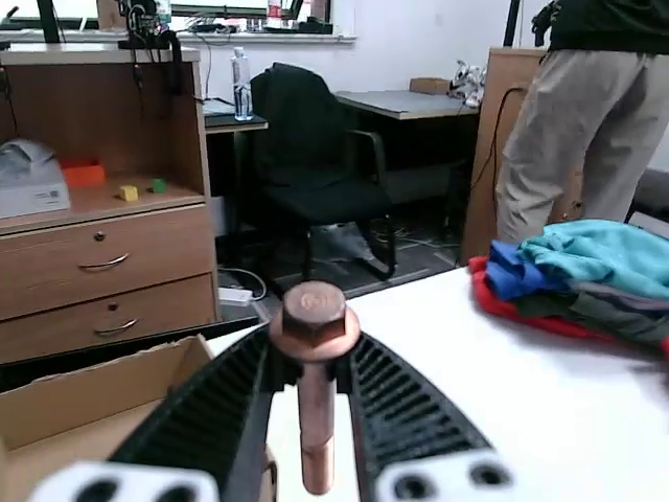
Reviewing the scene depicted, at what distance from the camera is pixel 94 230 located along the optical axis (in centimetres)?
110.6

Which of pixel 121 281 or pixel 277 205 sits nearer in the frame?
pixel 121 281

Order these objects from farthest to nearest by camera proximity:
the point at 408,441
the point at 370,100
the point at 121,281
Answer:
1. the point at 370,100
2. the point at 121,281
3. the point at 408,441

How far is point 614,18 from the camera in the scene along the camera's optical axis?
1.10 m

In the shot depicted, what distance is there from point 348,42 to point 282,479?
2.36m

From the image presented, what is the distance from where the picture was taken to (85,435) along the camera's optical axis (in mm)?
370

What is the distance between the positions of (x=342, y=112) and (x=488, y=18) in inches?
49.51

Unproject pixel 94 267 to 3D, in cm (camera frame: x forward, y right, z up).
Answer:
(113.7, -57.8, -4.1)

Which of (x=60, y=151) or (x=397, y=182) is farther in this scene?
(x=397, y=182)

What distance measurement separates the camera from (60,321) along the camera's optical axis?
1.15 meters

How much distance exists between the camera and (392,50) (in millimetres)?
2508

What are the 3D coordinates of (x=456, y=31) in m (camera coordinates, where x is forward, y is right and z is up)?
(2.649, 0.675, 1.219)

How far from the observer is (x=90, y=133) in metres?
1.32

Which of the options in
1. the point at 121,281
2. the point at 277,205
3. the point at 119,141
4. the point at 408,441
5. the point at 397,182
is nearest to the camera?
the point at 408,441

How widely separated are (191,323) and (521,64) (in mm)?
1420

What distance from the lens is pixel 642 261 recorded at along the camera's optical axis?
1.571ft

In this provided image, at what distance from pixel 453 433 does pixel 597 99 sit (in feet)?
4.36

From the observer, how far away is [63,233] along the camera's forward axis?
1076mm

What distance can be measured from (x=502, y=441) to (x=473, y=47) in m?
2.80

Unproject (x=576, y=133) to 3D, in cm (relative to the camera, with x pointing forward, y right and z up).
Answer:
(124.1, 63.1, 30.5)

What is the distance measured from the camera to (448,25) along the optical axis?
2612 mm

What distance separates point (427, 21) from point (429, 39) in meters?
0.09

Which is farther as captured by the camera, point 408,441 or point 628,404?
point 628,404
